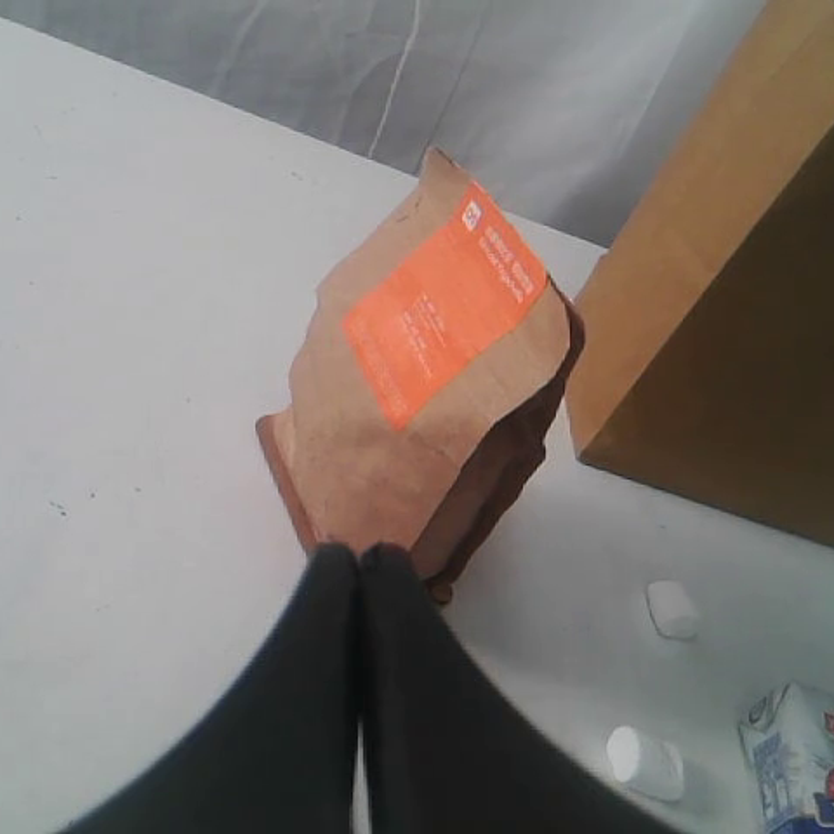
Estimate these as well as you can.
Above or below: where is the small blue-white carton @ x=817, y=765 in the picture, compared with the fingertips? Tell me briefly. In the picture, the small blue-white carton @ x=817, y=765 is below the fingertips.
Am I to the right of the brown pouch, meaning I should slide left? no
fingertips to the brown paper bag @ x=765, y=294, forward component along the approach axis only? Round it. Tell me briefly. Close to 31 centimeters.
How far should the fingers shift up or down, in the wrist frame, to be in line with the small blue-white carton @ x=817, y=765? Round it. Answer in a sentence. Shift 21 centimeters down to line up.
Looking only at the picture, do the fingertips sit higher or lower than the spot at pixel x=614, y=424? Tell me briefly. In the picture, the fingertips appear lower than the spot at pixel x=614, y=424.
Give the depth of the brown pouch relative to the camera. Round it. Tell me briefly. Roughly 33 centimeters from the viewpoint.
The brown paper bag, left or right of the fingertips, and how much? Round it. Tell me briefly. Around 20 centimeters to the right.
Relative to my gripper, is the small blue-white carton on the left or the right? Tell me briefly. Should be right.
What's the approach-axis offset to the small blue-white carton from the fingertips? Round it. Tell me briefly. Close to 19 centimeters.
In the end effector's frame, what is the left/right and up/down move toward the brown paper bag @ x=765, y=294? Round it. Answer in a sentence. You'd move 20 centimeters to the right and 4 centimeters down.
